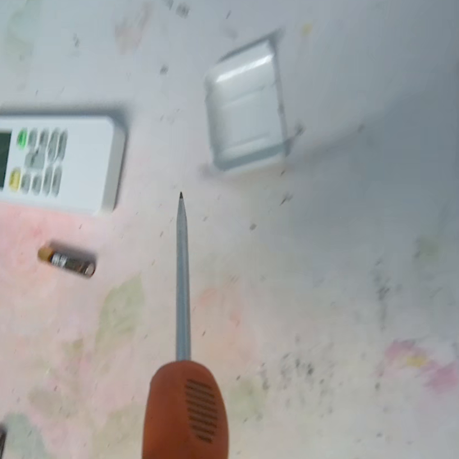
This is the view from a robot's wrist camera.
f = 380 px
bigger irl out of the face-up remote and the battery cover near (245, 106): the face-up remote
In this photo, the way the face-up remote must go, left or right, to reach the battery cover near (245, 106) is right.
